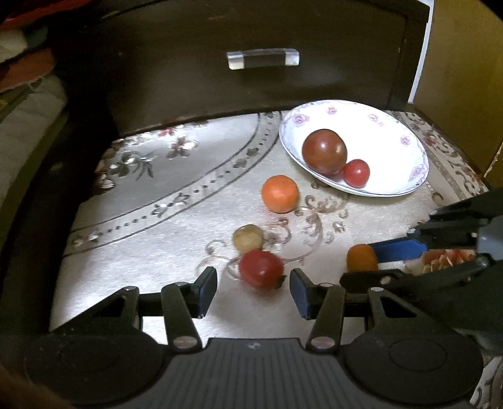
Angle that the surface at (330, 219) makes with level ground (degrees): 0
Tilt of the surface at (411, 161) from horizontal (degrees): 46
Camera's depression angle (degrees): 50
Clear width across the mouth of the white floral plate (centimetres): 17
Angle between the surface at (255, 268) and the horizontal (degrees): 27
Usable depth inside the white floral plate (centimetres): 3
